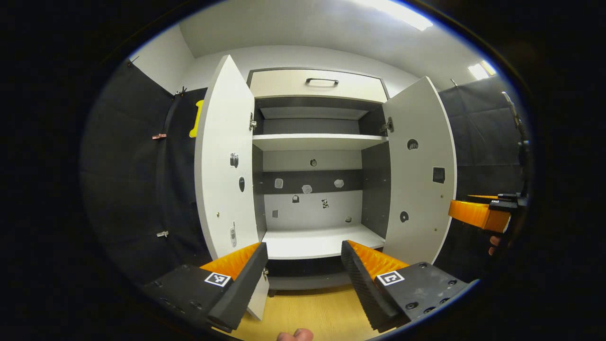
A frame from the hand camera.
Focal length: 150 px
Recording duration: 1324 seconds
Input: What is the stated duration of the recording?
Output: The stated duration of the recording is 1324 seconds.
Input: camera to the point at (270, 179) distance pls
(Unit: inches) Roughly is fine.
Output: 29 in
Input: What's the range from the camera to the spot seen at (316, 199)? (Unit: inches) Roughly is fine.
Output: 30 in
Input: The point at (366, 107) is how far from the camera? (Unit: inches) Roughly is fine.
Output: 21 in
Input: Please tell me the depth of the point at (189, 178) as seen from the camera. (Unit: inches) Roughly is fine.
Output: 29 in
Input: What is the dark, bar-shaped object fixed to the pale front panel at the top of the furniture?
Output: It is a handle.
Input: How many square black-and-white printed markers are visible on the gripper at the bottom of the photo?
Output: There are two square printed markers on the gripper.
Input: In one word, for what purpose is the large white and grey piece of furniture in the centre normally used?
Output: Storage
